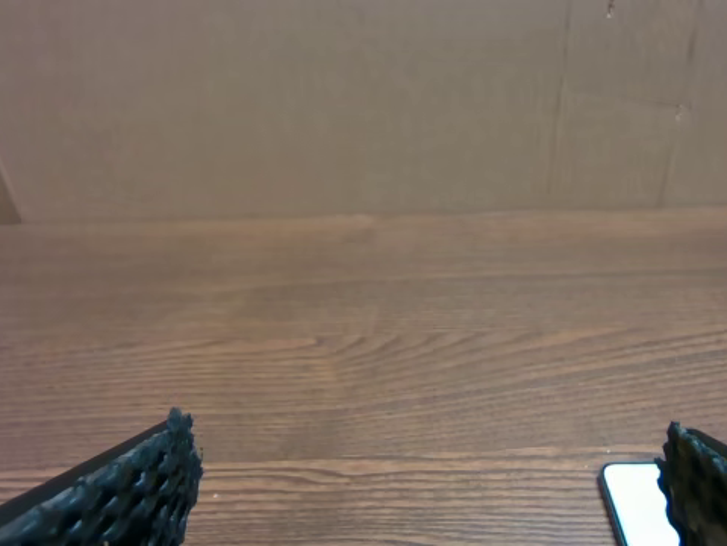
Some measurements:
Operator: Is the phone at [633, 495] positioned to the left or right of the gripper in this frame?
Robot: right
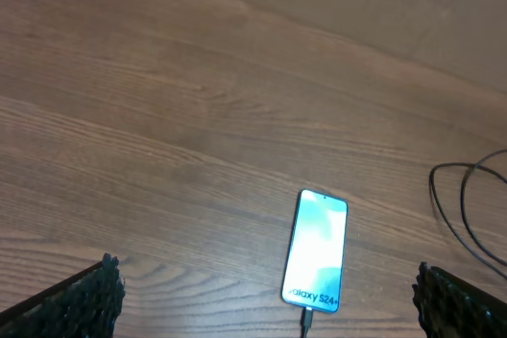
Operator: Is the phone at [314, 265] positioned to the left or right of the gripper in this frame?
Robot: right
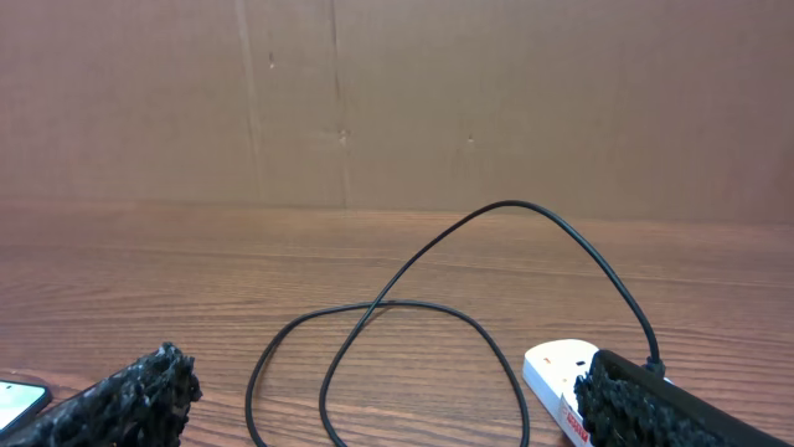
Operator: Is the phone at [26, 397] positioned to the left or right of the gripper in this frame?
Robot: left
